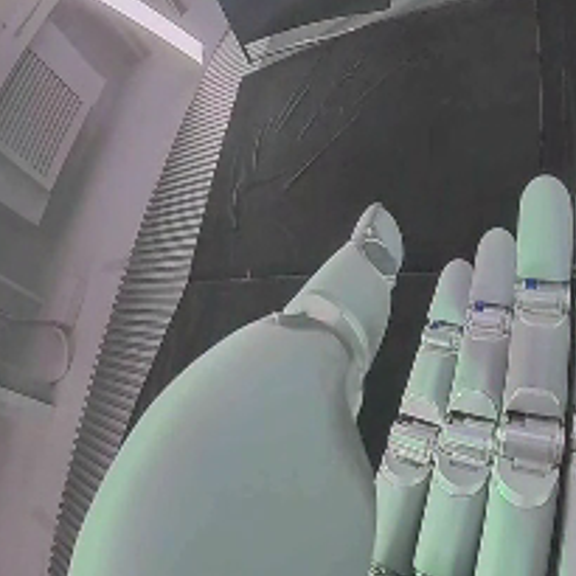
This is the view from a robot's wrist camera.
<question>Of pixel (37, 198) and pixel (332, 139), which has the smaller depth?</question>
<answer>pixel (332, 139)</answer>
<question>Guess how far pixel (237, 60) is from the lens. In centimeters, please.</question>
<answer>About 175 cm.</answer>
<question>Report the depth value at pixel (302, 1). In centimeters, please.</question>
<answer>Somewhere near 123 cm.</answer>
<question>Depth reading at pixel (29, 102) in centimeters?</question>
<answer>Somewhere near 189 cm.</answer>
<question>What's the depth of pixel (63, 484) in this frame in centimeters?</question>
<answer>The depth is 144 cm.</answer>
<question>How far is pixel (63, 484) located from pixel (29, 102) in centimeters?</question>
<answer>roughly 168 cm</answer>
